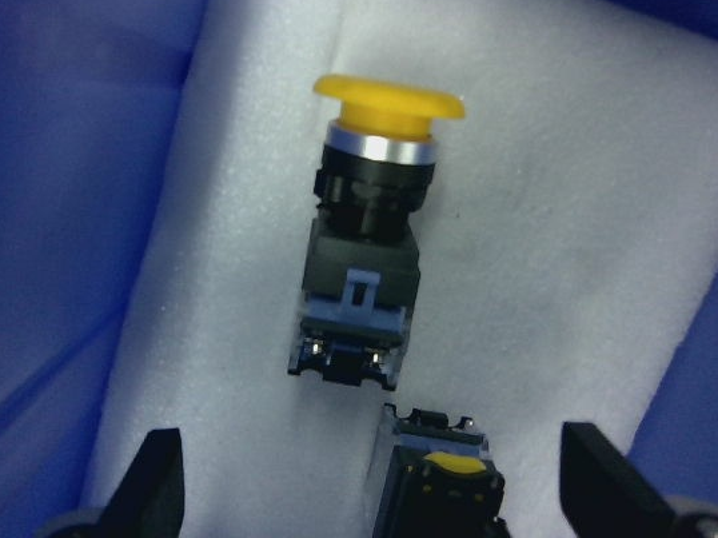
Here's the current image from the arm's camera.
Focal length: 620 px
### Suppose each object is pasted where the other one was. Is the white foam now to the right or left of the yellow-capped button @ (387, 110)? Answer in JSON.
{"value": "left"}

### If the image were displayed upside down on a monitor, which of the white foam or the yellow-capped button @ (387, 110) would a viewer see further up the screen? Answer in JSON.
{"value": "the white foam"}

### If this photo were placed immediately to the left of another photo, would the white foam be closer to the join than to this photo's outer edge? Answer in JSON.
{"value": "yes"}

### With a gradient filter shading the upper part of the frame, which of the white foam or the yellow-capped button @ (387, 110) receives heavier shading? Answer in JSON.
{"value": "the yellow-capped button"}

